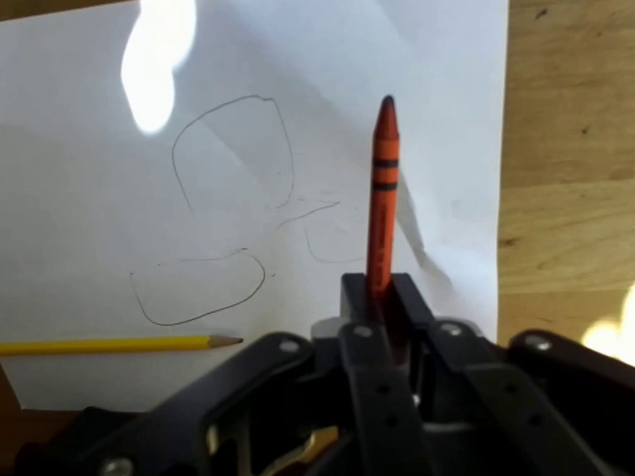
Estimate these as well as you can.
camera to the red-orange crayon near (384, 196) distance pls
Measure in centimetres. No need to be exact. Use a full sentence. Answer: Looking through the camera, the red-orange crayon near (384, 196) is about 15 cm away.
Is the point at (146, 152) less than 16 cm from the camera? Answer: no
Can you see whether the point at (299, 199) or the yellow pencil near (95, 347) is farther from the camera? Use a full sentence. Answer: Out of the point at (299, 199) and the yellow pencil near (95, 347), the one further from the camera is the yellow pencil near (95, 347).
How far does the camera sit from the point at (261, 88), in centimetres? No need to be exact. Use a full sentence. Answer: Measured from the camera, the point at (261, 88) is 22 cm away.
